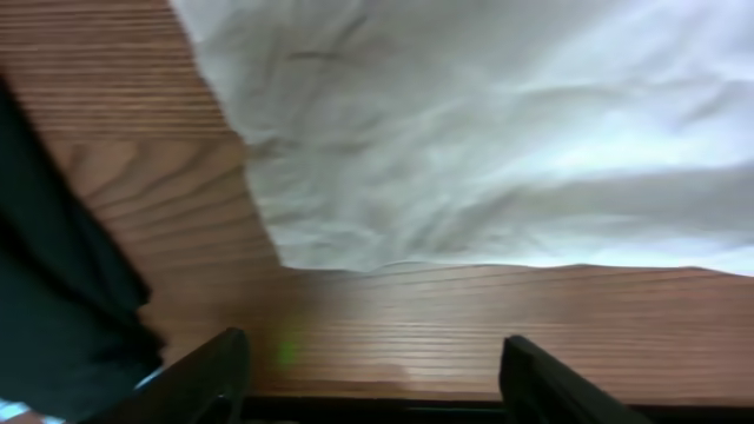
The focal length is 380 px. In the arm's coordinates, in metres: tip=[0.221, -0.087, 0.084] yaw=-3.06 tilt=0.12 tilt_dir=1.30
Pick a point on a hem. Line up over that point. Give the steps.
Hem: at (471, 259)
Going straight down, the gripper lands at: (386, 174)
Offset right in the image ~ 0.046 m
Offset up in the image ~ -0.049 m
Image right, in the arm's axes = (cos(yaw), sin(yaw)) = (cos(-3.06), sin(-3.06)) = (-0.997, -0.082)
Image up, in the arm's axes = (-sin(yaw), cos(yaw)) = (0.082, -0.997)
Move = offset right * image right + offset up * image up = 0.046 * (-0.997, -0.082) + (-0.049) * (0.082, -0.997) = (-0.050, 0.045) m
New position = tip + move = (0.221, -0.087) + (-0.050, 0.045) = (0.171, -0.042) m
Distance to move = sqrt((-0.050)**2 + 0.045**2) = 0.067 m
Lined up to begin with (within 0.02 m)? 0.067 >= 0.02, so no
